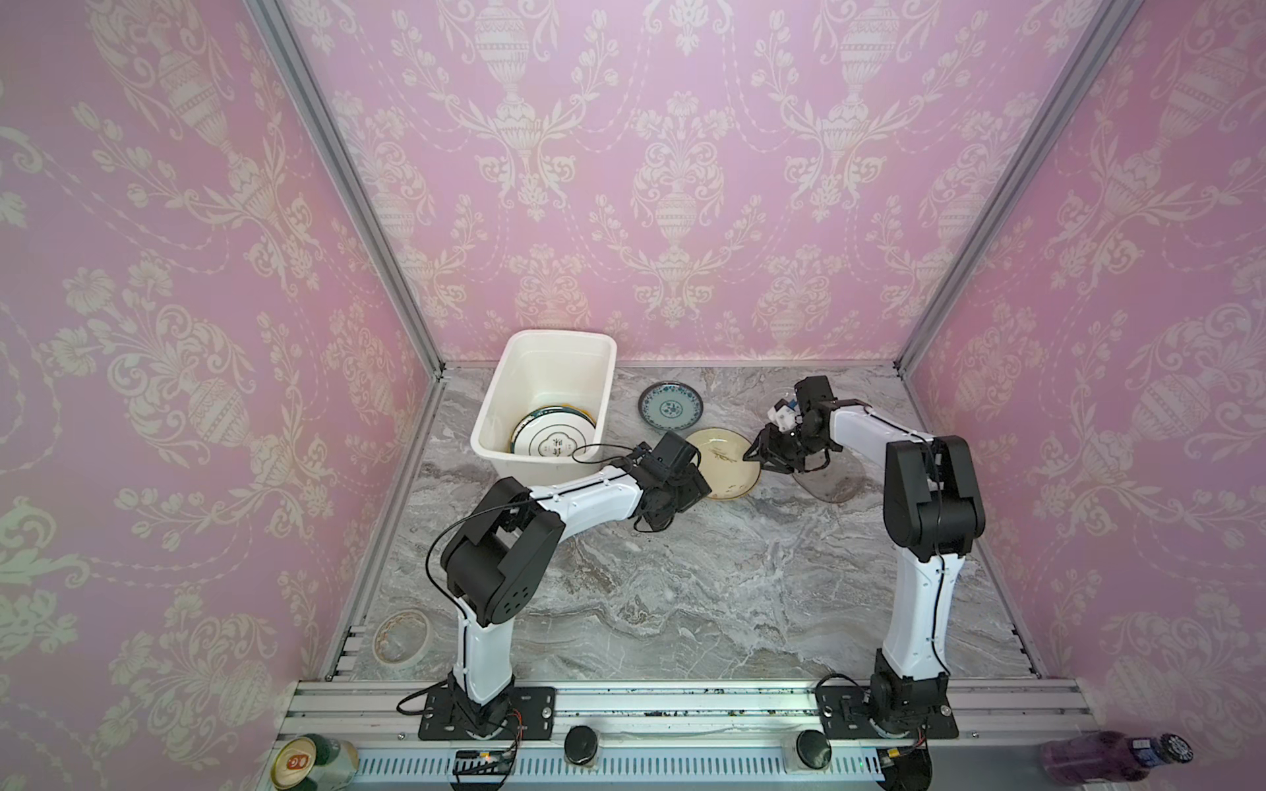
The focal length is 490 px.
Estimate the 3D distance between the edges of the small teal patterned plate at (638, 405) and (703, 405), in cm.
15.1
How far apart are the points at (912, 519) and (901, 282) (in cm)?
71.3
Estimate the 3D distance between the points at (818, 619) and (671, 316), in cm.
70.4
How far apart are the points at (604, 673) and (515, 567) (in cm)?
41.0
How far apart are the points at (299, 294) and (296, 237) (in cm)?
9.0
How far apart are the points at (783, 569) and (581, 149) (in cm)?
84.5
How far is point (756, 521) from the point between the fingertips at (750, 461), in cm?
12.4
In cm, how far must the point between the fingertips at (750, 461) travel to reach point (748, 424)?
12.6
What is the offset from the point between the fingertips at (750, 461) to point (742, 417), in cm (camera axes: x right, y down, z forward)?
0.5, -9.1, 10.8
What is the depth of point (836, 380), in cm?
120.8
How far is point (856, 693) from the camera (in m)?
0.76
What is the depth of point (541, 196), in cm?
93.7
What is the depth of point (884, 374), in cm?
122.5
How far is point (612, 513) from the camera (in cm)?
65.0
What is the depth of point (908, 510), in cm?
57.2
